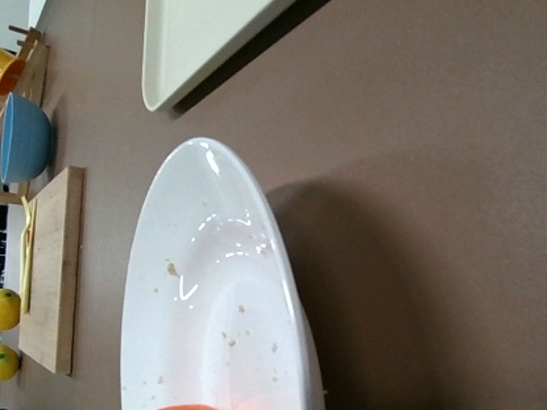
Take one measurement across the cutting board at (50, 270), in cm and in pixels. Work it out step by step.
Actual size ≈ 23.5 cm
Edge pixels: (44, 365), (57, 176)
Apparent size = √((57 - 44)² + (365 - 176)²) = 189 px
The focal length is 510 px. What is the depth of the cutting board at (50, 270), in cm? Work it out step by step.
Distance = focal length × actual size / apparent size = 510 × 23.5 / 189 = 63.4 cm
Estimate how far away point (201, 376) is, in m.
0.265
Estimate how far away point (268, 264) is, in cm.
22.0
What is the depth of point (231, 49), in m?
0.272
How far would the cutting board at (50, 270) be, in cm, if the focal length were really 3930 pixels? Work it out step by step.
Distance = focal length × actual size / apparent size = 3930 × 23.5 / 189 = 488.7 cm
